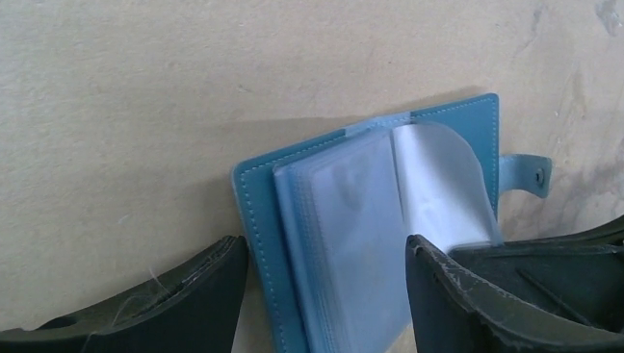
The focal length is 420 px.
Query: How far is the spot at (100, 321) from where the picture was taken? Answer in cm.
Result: 8 cm
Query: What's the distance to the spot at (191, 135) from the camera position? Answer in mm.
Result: 157 mm
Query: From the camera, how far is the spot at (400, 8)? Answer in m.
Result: 0.19 m
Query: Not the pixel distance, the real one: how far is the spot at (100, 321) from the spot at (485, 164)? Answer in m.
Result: 0.20 m
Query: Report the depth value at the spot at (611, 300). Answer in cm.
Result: 18 cm
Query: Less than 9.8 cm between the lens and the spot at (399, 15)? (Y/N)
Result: N
